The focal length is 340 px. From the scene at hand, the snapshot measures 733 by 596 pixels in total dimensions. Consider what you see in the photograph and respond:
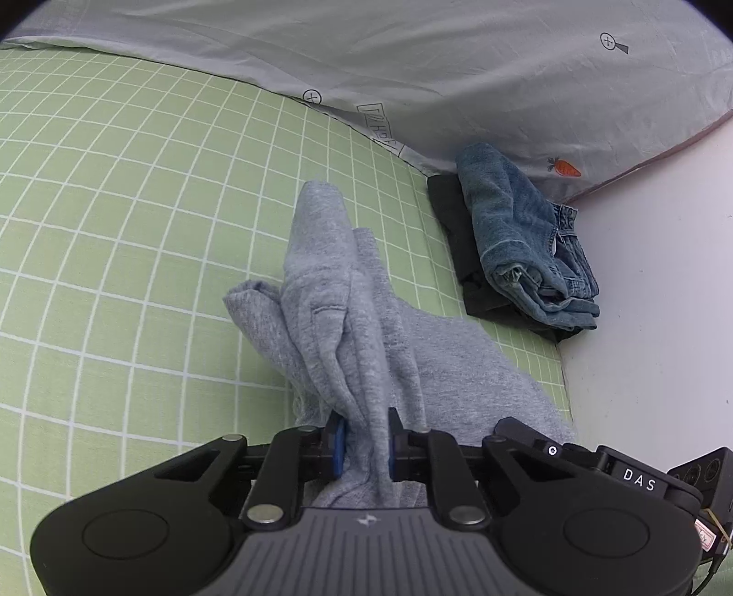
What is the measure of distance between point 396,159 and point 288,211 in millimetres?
274

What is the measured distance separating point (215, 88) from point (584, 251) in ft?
2.291

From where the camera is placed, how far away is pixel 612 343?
489 mm

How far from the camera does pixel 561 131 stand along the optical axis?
0.417 metres

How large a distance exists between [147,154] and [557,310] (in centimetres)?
57.2

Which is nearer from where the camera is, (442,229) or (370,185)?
(370,185)

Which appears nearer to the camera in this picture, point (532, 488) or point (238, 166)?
point (532, 488)

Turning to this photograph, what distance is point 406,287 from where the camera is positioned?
1.245ft

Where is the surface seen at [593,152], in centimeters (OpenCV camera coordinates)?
(39.7, -31.3, 43.2)

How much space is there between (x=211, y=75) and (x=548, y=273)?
1.763 feet

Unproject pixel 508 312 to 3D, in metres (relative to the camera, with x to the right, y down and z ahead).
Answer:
(0.206, -0.029, 0.457)

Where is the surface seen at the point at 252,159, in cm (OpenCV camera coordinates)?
(-12.2, -18.8, 32.2)

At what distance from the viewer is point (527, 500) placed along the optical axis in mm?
60

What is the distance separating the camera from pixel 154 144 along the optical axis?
0.833ft

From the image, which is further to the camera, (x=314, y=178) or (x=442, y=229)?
(x=442, y=229)

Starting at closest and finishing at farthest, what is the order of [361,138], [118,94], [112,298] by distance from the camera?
[112,298]
[118,94]
[361,138]

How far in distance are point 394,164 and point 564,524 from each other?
53.6cm

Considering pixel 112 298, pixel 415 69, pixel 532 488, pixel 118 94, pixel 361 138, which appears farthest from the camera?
pixel 361 138

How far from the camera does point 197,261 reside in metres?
0.242

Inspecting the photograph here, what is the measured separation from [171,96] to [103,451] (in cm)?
39.1

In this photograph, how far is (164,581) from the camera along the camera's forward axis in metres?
0.036

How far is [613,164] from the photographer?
43.8 cm

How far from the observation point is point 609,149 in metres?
0.412
